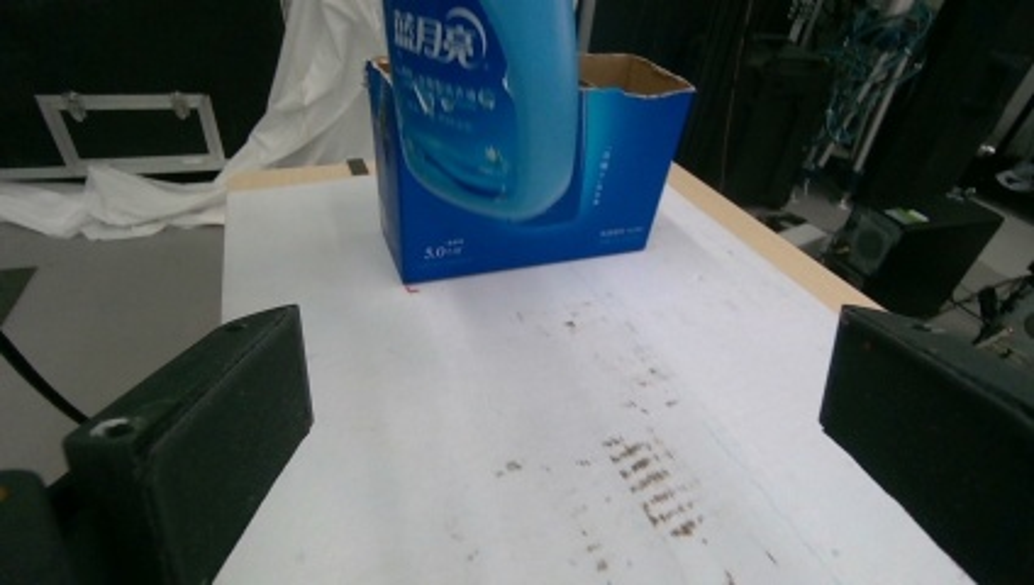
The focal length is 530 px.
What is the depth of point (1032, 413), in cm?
6.1
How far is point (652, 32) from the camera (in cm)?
173.0
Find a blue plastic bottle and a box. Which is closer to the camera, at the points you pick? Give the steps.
Blue plastic bottle: at (484, 54), depth ≈ 18.3 cm
Box: at (447, 242), depth ≈ 44.2 cm
Depths: 18.3 < 44.2
Closer: blue plastic bottle
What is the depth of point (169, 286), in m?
1.469
